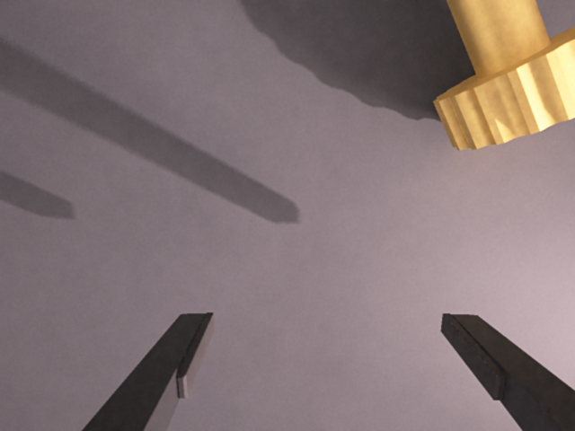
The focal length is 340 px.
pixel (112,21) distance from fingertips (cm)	10.8
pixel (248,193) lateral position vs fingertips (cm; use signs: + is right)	-2.4
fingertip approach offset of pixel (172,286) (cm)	2.6
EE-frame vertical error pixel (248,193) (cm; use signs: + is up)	+3.1
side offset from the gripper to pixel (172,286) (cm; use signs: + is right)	-5.2
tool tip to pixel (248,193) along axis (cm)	2.6
